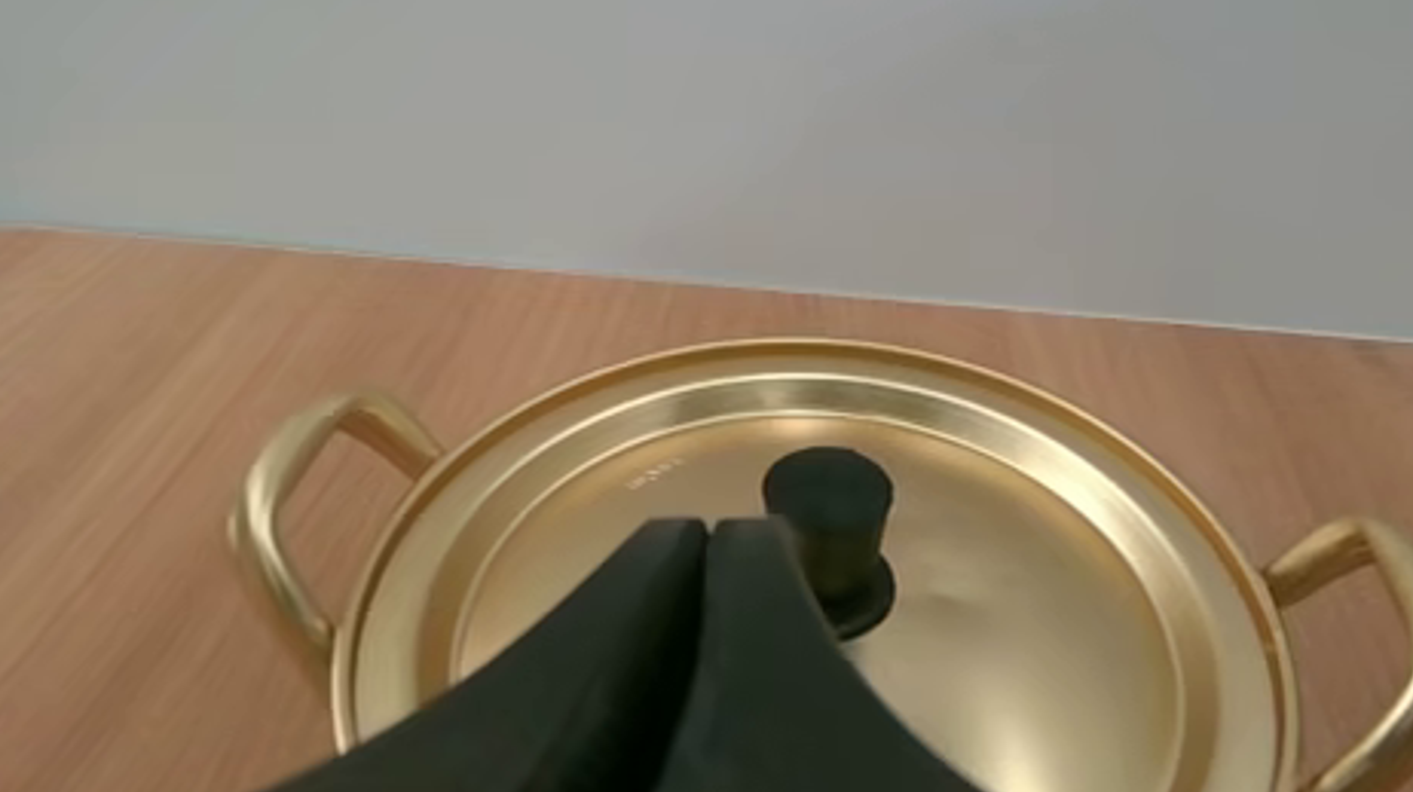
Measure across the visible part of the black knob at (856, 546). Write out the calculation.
Real size: about 3.2 cm
Opposite edges: (803, 450), (889, 605)
Apparent size = sqrt((889 - 803)^2 + (605 - 450)^2) = 177 px
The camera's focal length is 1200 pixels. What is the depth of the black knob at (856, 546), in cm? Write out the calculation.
Depth = focal length * real size / apparent size = 1200 * 3.2 / 177 = 21.7 cm
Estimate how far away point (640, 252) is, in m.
0.44
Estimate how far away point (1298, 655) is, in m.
0.31
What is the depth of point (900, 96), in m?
0.41
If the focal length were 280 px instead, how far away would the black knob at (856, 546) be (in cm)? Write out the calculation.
Depth = focal length * real size / apparent size = 280 * 3.2 / 177 = 5.1 cm
